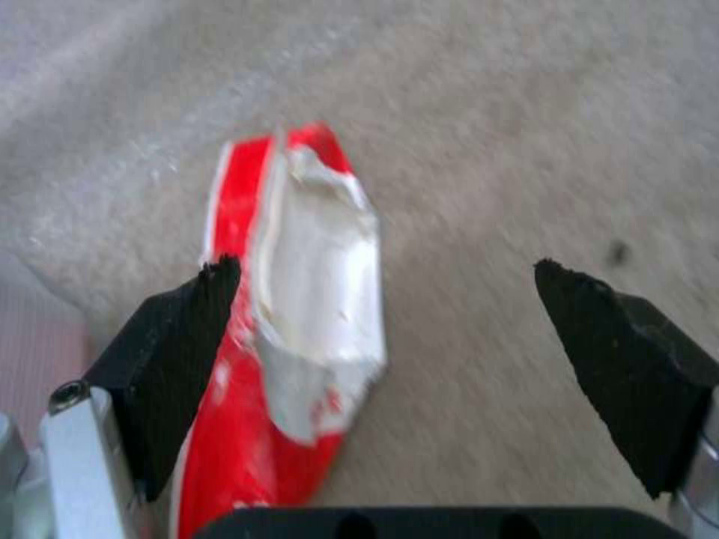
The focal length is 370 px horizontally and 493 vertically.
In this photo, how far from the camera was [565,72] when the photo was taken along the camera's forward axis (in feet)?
0.694

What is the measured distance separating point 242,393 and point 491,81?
0.194m

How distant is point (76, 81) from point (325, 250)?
0.326 m

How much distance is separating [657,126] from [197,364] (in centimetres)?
22.8

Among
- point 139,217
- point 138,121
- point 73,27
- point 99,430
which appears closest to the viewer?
point 99,430

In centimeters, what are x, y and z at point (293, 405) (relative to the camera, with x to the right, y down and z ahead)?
(-2.7, 4.0, 14.5)

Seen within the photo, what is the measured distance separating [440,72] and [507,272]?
113 millimetres

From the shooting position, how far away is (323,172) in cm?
17.0

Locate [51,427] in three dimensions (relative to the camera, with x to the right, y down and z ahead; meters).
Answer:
(-0.052, 0.020, 0.061)

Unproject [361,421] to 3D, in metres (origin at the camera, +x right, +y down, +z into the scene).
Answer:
(0.001, 0.054, 0.174)

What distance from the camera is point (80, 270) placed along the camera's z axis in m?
0.256

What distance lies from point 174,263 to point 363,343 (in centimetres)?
14.1

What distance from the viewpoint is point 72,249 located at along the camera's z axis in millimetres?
265

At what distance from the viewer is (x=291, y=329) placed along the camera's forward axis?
0.479ft

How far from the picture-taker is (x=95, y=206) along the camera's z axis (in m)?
0.275

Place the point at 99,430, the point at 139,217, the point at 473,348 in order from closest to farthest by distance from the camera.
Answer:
1. the point at 99,430
2. the point at 473,348
3. the point at 139,217

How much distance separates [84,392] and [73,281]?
0.788ft

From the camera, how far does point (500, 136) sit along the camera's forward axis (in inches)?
8.17

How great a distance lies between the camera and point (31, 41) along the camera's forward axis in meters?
0.389

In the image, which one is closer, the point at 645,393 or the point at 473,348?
the point at 645,393

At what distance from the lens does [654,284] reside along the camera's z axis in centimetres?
16.3

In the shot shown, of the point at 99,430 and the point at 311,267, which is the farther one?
the point at 311,267
